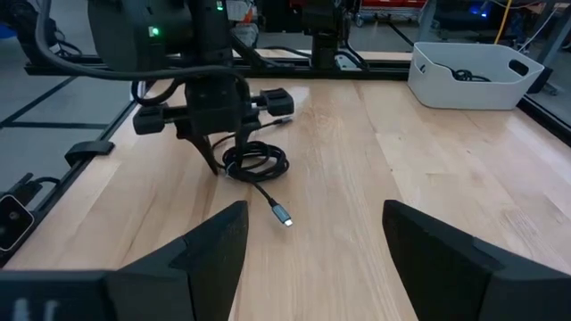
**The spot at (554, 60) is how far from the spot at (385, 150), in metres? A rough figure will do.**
3.73 metres

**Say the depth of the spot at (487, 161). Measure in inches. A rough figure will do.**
16 inches

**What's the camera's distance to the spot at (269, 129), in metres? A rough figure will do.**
0.46 metres

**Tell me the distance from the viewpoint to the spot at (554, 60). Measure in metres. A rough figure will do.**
2.91 metres

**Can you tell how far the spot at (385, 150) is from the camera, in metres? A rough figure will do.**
0.43 metres

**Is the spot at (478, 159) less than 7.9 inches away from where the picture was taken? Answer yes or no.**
no

